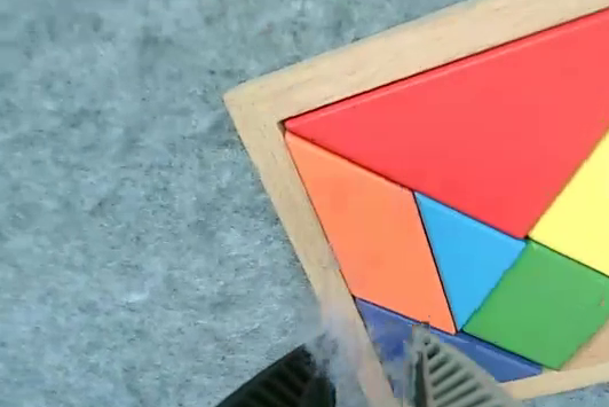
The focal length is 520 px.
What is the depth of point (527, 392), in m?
0.169
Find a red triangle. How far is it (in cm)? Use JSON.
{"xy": [487, 132], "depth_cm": 12.2}
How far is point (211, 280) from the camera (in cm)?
16.0
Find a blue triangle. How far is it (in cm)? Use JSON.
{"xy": [472, 252], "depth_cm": 14.0}
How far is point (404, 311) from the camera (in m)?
0.151
